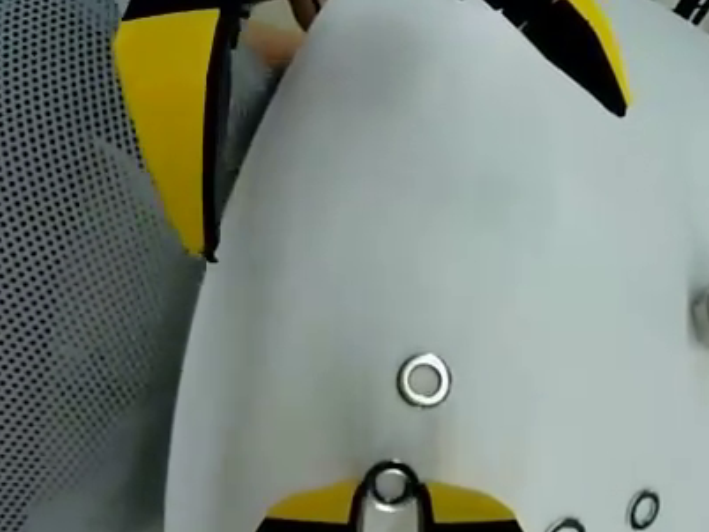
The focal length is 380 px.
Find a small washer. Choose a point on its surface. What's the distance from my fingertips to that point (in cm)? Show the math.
Where the fingertips would meet: pixel (384, 492), depth: about 12.5 cm
Small washer: pixel (425, 362), depth: about 13.3 cm
Ahead = object depth - fingertip depth = 13.3 - 12.5 = 0.8 cm
Right of the fingertips: about 1.5 cm
Down from the fingertips: about -4.7 cm
Straight-line distance = sqrt(ahead^2 + right^2 + down^2) = sqrt(0.8^2 + 1.5^2 + (-4.7)^2) = 5.0 cm
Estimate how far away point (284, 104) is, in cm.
16.2
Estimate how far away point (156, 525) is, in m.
0.132
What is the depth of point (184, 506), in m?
0.125
